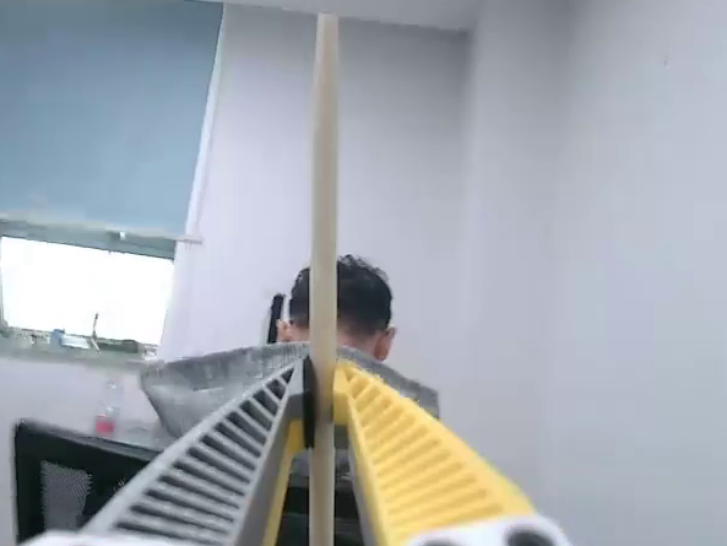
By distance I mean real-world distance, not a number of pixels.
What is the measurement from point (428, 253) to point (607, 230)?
0.703 meters

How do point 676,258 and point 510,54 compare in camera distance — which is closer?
point 676,258

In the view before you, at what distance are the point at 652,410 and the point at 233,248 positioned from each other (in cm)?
147.6

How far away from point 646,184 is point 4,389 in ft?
7.148

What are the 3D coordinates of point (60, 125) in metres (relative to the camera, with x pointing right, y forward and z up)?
(-1.170, 2.124, 0.569)

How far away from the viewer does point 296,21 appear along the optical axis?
2207 millimetres

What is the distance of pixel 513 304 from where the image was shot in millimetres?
1629

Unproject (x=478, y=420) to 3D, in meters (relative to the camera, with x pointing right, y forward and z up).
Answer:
(0.320, 1.559, -0.409)

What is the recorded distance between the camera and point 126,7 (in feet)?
7.167

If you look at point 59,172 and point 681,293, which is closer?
point 681,293

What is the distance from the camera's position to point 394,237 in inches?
77.95

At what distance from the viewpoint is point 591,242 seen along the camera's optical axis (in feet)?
4.640

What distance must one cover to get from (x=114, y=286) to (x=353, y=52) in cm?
127.1

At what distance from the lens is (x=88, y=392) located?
200.3 centimetres

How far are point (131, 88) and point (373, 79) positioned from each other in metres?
0.941

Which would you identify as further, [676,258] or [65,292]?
[65,292]

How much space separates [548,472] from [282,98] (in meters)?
1.597

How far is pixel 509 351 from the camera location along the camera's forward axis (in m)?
1.597

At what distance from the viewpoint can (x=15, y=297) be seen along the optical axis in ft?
6.819

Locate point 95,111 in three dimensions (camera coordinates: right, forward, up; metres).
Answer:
(-1.041, 2.135, 0.627)

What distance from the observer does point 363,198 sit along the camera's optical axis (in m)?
2.013
